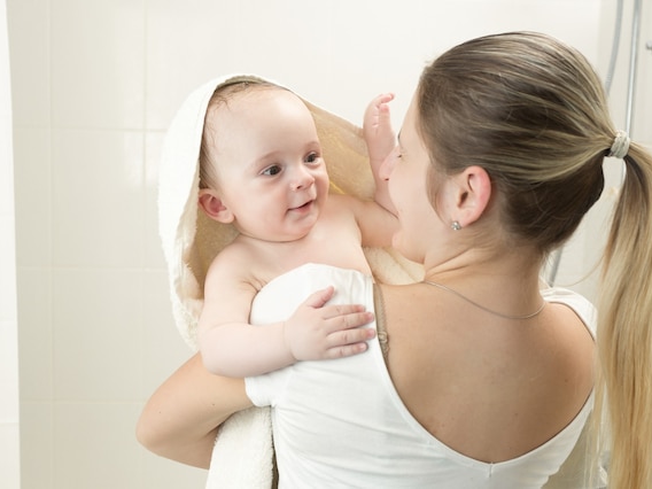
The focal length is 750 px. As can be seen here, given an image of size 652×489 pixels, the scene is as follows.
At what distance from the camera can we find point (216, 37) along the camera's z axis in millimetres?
1935

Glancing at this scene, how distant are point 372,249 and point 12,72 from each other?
118 centimetres

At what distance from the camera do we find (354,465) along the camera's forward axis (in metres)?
0.83

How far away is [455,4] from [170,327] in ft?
3.76

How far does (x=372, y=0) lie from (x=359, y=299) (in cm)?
135

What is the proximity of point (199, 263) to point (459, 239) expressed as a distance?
0.47 metres

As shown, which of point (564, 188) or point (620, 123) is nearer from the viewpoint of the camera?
point (564, 188)

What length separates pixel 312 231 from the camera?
117cm

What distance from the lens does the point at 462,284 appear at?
32.5 inches

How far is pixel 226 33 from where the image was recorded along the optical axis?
6.35 feet

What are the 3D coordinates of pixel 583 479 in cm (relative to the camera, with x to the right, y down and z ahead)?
(36, 33, 105)

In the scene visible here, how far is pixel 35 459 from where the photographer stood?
2.05m

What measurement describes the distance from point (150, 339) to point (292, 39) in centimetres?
88

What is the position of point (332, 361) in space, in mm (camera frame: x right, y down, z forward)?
(7, 123, 792)

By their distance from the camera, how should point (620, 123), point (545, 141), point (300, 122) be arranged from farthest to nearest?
point (620, 123) → point (300, 122) → point (545, 141)

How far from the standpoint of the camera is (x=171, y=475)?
2079 mm

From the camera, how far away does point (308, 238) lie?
1167 millimetres

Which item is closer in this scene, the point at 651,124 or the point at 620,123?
the point at 651,124

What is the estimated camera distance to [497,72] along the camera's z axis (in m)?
0.77

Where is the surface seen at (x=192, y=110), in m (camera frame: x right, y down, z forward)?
(-0.19, -0.19, 1.08)

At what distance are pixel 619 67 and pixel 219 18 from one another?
40.0 inches

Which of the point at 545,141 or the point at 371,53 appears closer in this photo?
the point at 545,141

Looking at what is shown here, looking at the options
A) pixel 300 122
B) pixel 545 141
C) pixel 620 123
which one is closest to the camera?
pixel 545 141
